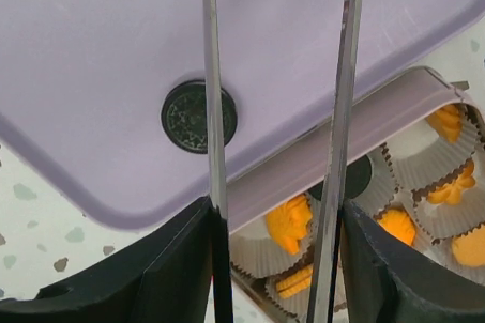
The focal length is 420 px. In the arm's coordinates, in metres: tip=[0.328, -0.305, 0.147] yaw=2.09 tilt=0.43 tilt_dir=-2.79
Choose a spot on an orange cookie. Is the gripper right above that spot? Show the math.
Orange cookie: at (475, 249)
Where the gripper would land: (269, 92)
Gap right in the image ≈ 0.154 m
Gap up in the image ≈ -0.122 m
Image right, in the arm's axes = (cos(yaw), sin(yaw)) = (cos(2.09), sin(2.09)) = (-0.496, 0.868)
Image up, in the arm's axes = (-sin(yaw), cos(yaw)) = (-0.868, -0.496)
Move = gap right * image right + gap up * image up = 0.154 * (-0.496, 0.868) + (-0.122) * (-0.868, -0.496) = (0.030, 0.194) m
Goal = tip + move = (0.328, -0.305) + (0.030, 0.194) = (0.358, -0.111) m
Distance to move = sqrt(0.030^2 + 0.194^2) = 0.196 m
Lined up (within 0.02 m)? 0.196 >= 0.02, so no
